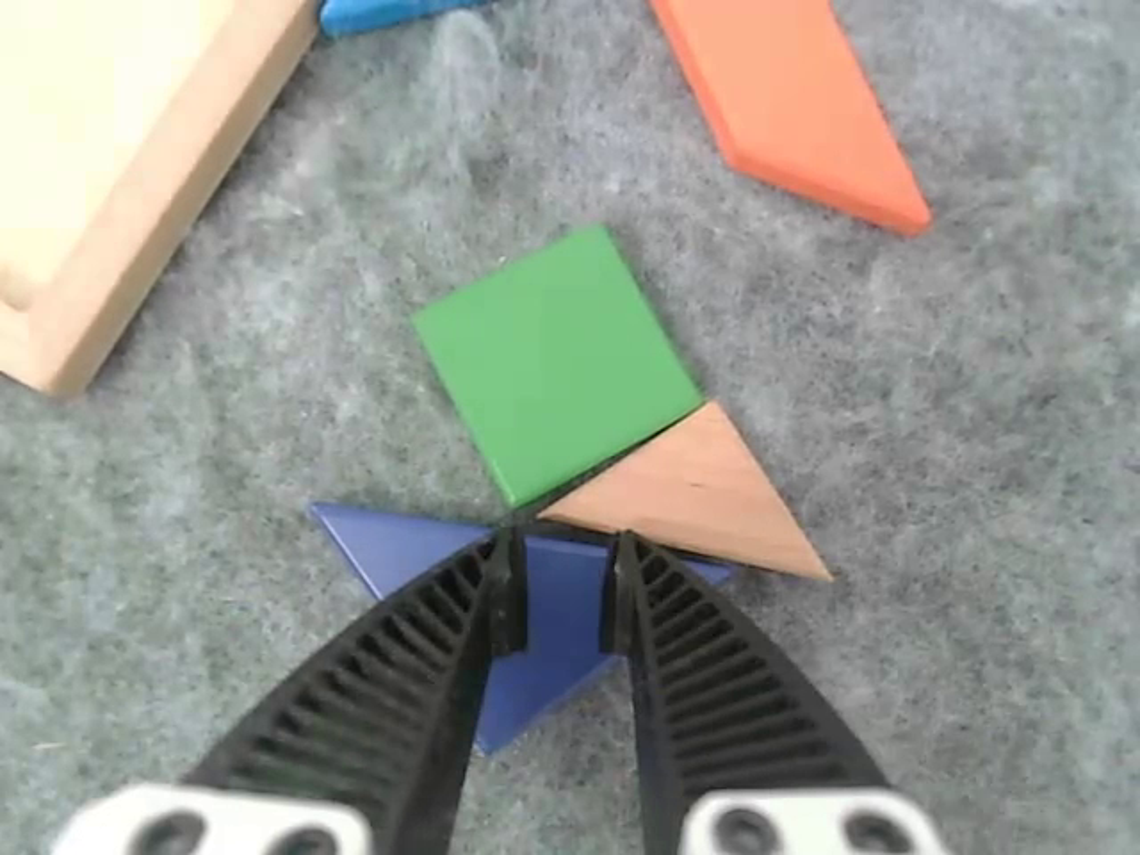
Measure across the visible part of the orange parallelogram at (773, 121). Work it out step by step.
True size ≈ 2.7 cm
Edges: (718, 148), (864, 77)
Size in pixels = √((864 - 718)² + (148 - 77)²) = 162 px
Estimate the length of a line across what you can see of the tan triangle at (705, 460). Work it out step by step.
True size ≈ 2.4 cm
Edges: (685, 547), (718, 405)
Size in pixels = √((718 - 685)² + (547 - 405)²) = 146 px
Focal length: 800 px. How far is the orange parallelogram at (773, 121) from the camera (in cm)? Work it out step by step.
Depth = focal length · true size / size in pixels = 800 · 2.7 / 162 = 13.3 cm
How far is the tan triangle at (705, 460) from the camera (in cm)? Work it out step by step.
Depth = focal length · true size / size in pixels = 800 · 2.4 / 146 = 13.2 cm
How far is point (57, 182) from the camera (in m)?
0.136
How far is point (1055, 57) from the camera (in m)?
0.148
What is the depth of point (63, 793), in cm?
13.1
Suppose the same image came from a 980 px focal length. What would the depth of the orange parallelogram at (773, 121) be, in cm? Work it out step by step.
Depth = focal length · true size / size in pixels = 980 · 2.7 / 162 = 16.3 cm
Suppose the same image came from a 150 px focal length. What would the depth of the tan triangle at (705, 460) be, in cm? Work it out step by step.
Depth = focal length · true size / size in pixels = 150 · 2.4 / 146 = 2.5 cm
